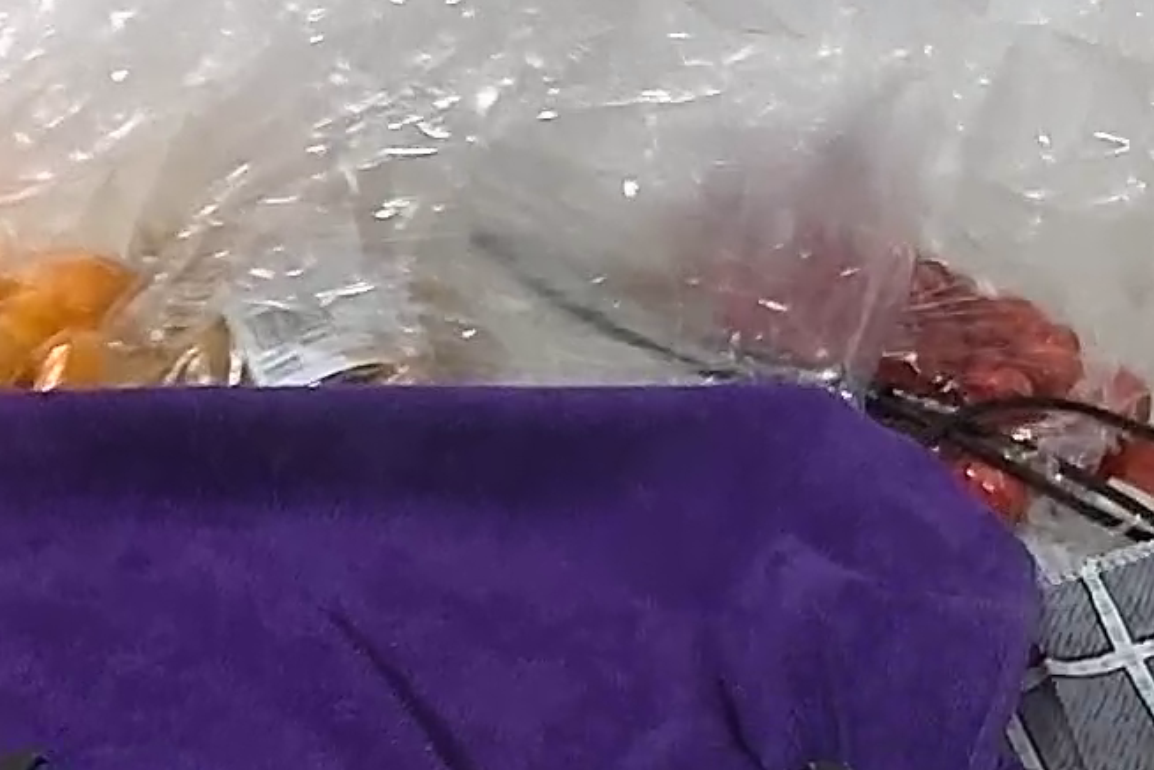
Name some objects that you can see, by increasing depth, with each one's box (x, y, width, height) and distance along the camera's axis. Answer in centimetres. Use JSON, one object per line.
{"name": "orange fruit", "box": [30, 327, 81, 63], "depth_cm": 32.3}
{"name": "orange fruit", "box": [21, 253, 113, 74], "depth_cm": 34.0}

